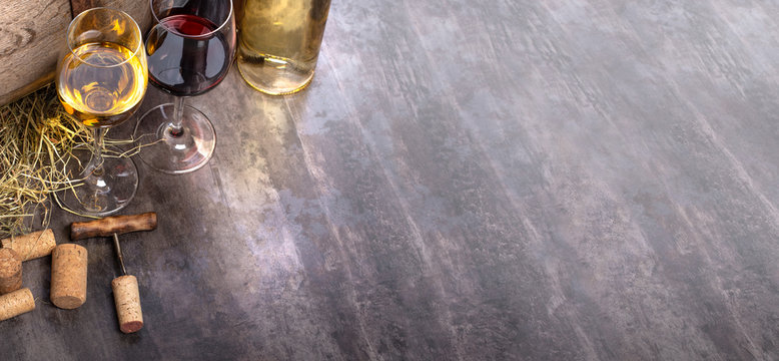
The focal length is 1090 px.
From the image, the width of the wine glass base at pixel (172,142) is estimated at 6.9 centimetres.
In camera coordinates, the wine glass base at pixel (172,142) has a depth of 91.5 centimetres.
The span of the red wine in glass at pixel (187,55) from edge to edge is 6.1 centimetres.
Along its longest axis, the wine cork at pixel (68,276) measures 4.8 centimetres.
